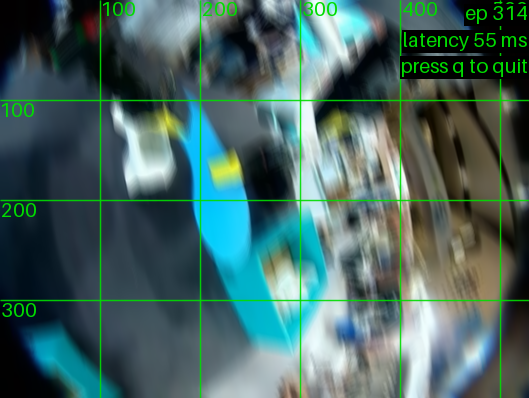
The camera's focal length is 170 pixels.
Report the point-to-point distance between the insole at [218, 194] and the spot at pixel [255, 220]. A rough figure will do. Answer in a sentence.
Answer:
The insole at [218, 194] and the spot at pixel [255, 220] sit about 373 mm from each other.
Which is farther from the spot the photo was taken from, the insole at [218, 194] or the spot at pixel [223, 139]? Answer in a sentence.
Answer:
Of the insole at [218, 194] and the spot at pixel [223, 139], the one sitting further away is the spot at pixel [223, 139].
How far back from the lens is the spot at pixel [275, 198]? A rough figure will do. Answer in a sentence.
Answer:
From the lens, the spot at pixel [275, 198] is about 300 mm away.
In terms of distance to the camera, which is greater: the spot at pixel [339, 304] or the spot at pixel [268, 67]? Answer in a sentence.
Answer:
From the camera's viewpoint, the farther of the spot at pixel [339, 304] and the spot at pixel [268, 67] is the spot at pixel [339, 304].
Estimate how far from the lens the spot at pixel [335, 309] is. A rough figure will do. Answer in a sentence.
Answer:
The spot at pixel [335, 309] lies at roughly 3152 mm from the camera.
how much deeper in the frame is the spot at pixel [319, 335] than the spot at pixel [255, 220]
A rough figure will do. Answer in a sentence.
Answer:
How much farther the spot at pixel [319, 335] is than the spot at pixel [255, 220] from the camera: 1706 mm.
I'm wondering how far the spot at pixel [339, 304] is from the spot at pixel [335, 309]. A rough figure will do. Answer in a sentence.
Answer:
In the real scene, the spot at pixel [335, 309] and the spot at pixel [339, 304] are separated by 331 mm, point to point.
